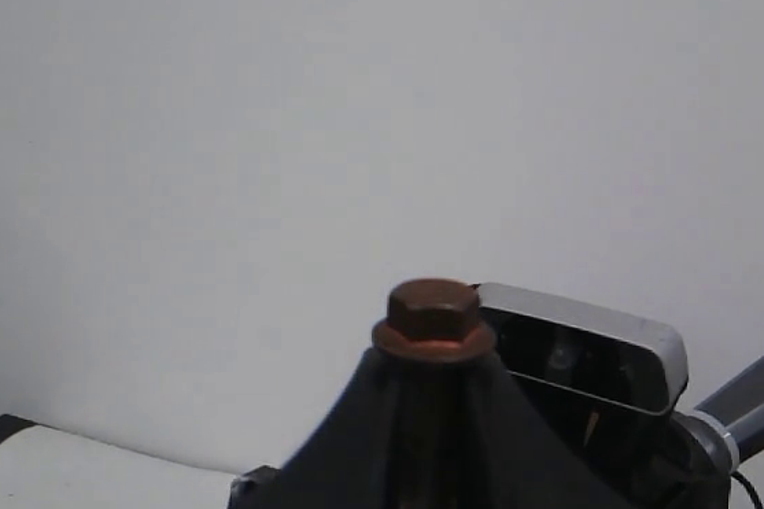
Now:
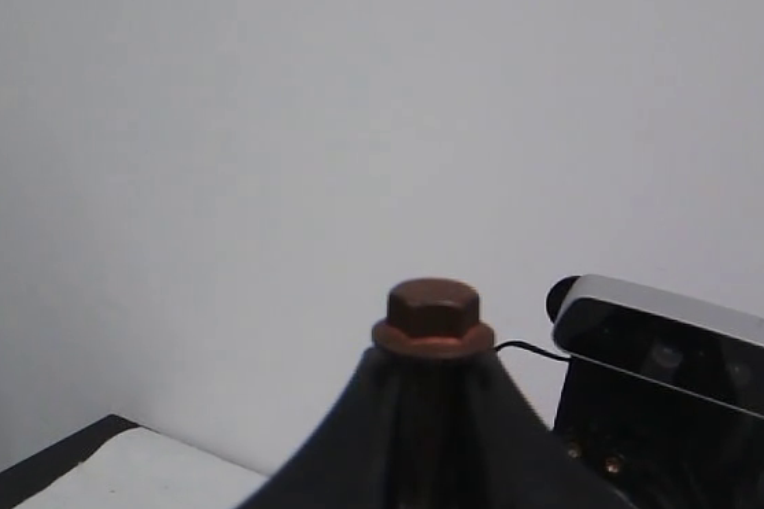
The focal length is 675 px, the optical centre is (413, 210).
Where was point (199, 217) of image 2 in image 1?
[86, 207]
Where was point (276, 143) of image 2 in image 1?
[166, 128]
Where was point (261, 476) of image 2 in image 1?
[170, 465]
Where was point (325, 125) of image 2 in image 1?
[218, 109]
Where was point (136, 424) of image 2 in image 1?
[33, 422]
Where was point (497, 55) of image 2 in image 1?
[390, 37]
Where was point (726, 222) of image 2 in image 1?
[609, 196]
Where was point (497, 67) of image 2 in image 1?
[390, 49]
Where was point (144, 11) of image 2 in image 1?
out of view
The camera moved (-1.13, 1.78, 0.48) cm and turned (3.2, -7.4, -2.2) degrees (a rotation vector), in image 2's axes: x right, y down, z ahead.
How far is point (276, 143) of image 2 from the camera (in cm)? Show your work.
In image 1: (166, 128)
Lens distortion: small
Corrected for the turn = (166, 128) rotated by (-3.2, 7.4, 2.2) degrees = (264, 161)
Disparity in y = 161 - 143 = 18 px
Pixels from centre = 161 - 210 = -49 px
Depth = (focal length × move down - pixels from centre × move ahead) / disparity = (675 × 1.78 - (-49) × 0.48) / 18 = (1201.5 - (-23.52)) / 18 = 1225.02 / 18 = 68.1 cm
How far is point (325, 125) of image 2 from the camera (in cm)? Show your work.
In image 1: (218, 109)
Lens distortion: small
Corrected for the turn = (218, 109) rotated by (-3.2, 7.4, 2.2) degrees = (314, 144)
Disparity in y = 144 - 125 = 19 px
Pixels from centre = 144 - 210 = -66 px
Depth = (focal length × move down - pixels from centre × move ahead) / disparity = (675 × 1.78 - (-66) × 0.48) / 19 = (1201.5 - (-31.68)) / 19 = 1233.18 / 19 = 64.9 cm
